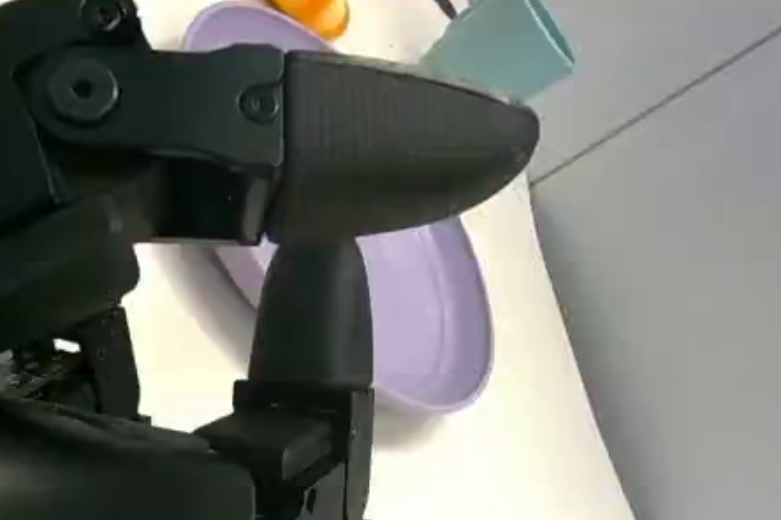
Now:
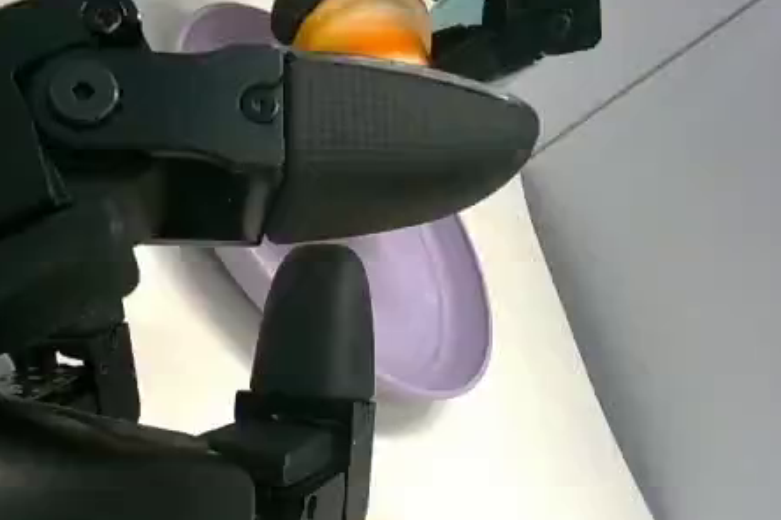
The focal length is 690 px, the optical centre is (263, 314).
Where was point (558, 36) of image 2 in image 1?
moved
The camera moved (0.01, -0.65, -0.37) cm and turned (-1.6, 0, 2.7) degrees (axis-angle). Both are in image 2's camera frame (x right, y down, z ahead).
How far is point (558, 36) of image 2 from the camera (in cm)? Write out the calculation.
Same point in image 1: it moved, so can't triangulate
Estimated depth ≈ 27.0 cm
